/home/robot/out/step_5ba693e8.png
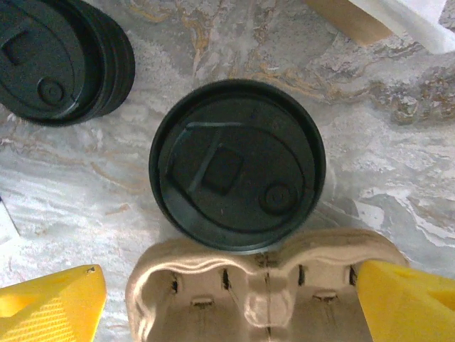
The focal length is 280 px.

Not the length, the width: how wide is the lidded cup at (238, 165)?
3.2 inches

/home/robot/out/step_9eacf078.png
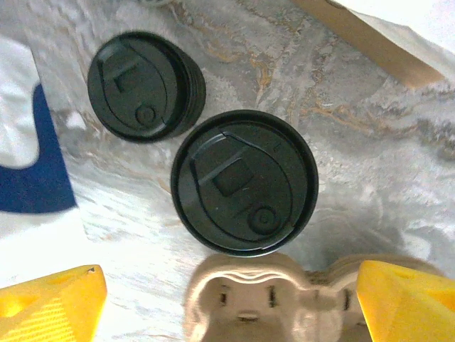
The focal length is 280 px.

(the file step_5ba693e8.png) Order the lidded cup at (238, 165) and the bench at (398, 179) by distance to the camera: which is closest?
the lidded cup

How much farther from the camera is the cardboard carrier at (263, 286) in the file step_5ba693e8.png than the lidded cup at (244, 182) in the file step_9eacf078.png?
2.3 inches

